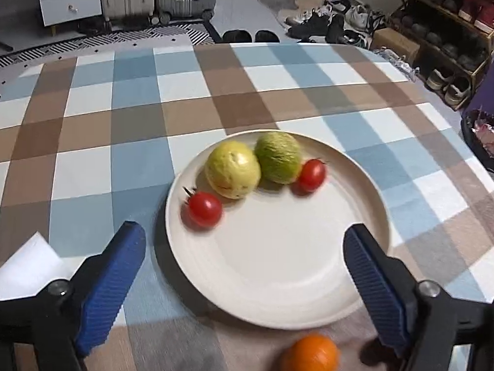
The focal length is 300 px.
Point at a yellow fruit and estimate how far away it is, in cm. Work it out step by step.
Position in the image: (231, 168)
Opposite edges: (213, 150), (253, 190)
Size in pixels = sqrt((253 - 213)^2 + (190 - 150)^2) = 57 px
Actual size: about 4.9 cm
Depth = focal length * actual size / size in pixels = 300 * 4.9 / 57 = 25.8 cm
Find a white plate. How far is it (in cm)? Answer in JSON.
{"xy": [281, 278], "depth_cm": 22.9}
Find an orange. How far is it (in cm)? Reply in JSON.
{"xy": [309, 359], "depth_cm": 15.2}
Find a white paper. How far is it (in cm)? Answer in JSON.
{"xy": [20, 269], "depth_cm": 16.3}
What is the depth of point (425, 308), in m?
0.062
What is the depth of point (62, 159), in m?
0.290
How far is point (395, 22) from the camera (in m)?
1.529
